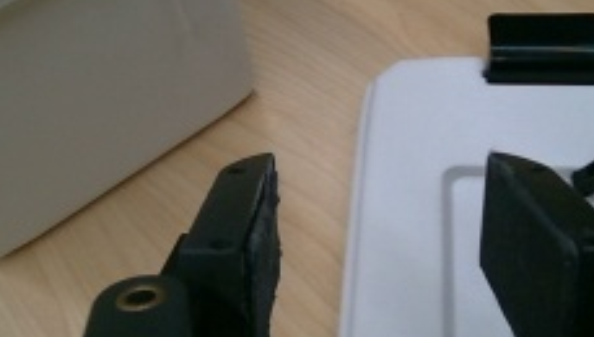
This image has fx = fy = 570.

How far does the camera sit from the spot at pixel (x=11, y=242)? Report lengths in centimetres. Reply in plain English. From the viewpoint of this photo, the spot at pixel (x=11, y=242) is 25.8 centimetres away.
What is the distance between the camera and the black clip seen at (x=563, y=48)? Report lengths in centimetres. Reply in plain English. The range from the camera to the black clip seen at (x=563, y=48) is 23.4 centimetres.
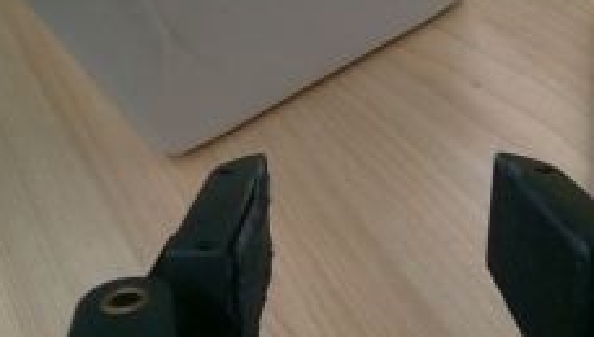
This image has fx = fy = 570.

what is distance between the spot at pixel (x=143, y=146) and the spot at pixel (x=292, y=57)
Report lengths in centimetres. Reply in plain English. Between the spot at pixel (x=143, y=146) and the spot at pixel (x=292, y=57), the distance is 7.7 centimetres.
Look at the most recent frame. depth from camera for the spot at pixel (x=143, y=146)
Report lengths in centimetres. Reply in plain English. The distance from the camera to the spot at pixel (x=143, y=146) comes out to 24.4 centimetres.
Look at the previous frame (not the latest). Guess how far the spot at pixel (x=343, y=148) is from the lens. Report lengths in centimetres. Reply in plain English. The camera is separated from the spot at pixel (x=343, y=148) by 27.1 centimetres.
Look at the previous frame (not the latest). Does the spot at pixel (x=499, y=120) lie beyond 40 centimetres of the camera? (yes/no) no
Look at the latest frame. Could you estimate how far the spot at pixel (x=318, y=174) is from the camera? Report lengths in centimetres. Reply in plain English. Measured from the camera, the spot at pixel (x=318, y=174) is 22.1 centimetres away.
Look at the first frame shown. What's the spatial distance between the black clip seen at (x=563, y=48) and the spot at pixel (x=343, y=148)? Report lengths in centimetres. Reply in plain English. The black clip seen at (x=563, y=48) and the spot at pixel (x=343, y=148) are 10.8 centimetres apart.
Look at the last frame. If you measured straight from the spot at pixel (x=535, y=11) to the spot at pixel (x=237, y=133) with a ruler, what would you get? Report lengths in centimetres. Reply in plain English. The estimated distance from the spot at pixel (x=237, y=133) to the spot at pixel (x=535, y=11) is 14.1 centimetres.
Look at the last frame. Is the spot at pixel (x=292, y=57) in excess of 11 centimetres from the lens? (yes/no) yes
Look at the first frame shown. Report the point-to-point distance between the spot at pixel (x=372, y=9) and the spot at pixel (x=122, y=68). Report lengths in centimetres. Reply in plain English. Going straight from the spot at pixel (x=372, y=9) to the spot at pixel (x=122, y=68) covers 15.3 centimetres.
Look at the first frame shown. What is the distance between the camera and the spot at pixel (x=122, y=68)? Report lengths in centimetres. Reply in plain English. Measured from the camera, the spot at pixel (x=122, y=68) is 22.7 centimetres away.
